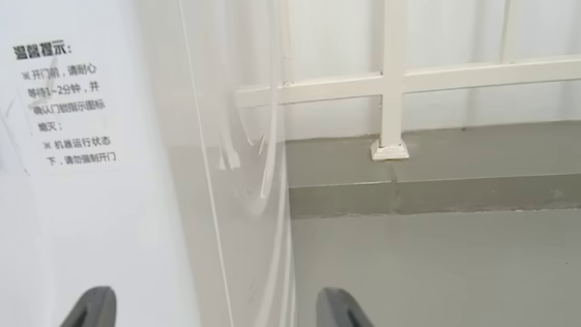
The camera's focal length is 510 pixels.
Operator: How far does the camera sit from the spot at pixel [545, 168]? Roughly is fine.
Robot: 111 centimeters
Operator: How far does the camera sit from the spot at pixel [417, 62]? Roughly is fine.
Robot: 127 centimeters
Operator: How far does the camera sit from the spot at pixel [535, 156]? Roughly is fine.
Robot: 117 centimeters
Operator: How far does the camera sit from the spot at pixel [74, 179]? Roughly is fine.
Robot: 20 centimeters
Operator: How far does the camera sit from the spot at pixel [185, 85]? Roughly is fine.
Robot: 22 centimeters
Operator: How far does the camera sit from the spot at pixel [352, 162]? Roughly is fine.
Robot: 121 centimeters
